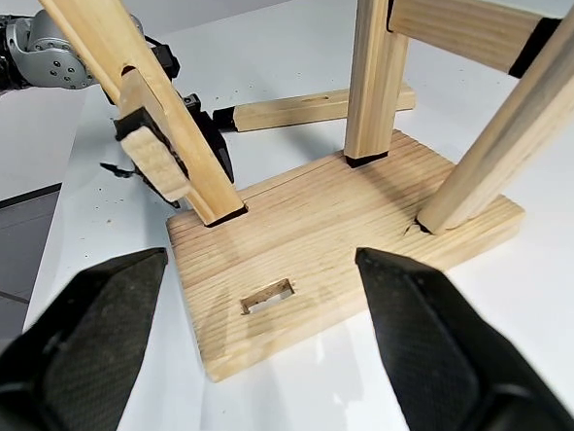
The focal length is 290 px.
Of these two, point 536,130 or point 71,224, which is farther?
point 71,224

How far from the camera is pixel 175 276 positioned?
237mm

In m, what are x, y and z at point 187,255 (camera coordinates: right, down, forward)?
(-0.076, 0.030, 0.219)

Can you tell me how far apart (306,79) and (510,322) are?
400mm

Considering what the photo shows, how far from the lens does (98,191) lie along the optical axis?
13.12 inches

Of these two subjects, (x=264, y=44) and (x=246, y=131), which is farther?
(x=264, y=44)

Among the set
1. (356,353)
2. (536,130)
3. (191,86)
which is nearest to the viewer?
(536,130)

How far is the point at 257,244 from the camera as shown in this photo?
0.218 m

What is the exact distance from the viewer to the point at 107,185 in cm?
33.9

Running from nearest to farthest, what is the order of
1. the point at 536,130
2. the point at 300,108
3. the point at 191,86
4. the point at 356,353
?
the point at 536,130 < the point at 356,353 < the point at 300,108 < the point at 191,86

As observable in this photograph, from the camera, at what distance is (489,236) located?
8.12 inches

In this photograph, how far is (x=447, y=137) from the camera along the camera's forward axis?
320 mm

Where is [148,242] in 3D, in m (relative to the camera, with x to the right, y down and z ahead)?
(-0.129, 0.025, 0.267)

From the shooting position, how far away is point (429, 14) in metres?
0.176

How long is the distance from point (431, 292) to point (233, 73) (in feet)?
1.739

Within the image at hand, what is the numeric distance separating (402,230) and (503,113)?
8.9 centimetres

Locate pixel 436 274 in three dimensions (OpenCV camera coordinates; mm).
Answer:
(36, 15, 73)

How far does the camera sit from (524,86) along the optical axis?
0.136 metres

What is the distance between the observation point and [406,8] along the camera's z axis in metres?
0.187

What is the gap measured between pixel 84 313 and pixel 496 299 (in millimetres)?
227

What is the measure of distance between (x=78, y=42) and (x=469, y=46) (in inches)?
7.83

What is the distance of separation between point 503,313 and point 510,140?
0.109m

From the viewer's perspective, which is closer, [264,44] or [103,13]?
[103,13]
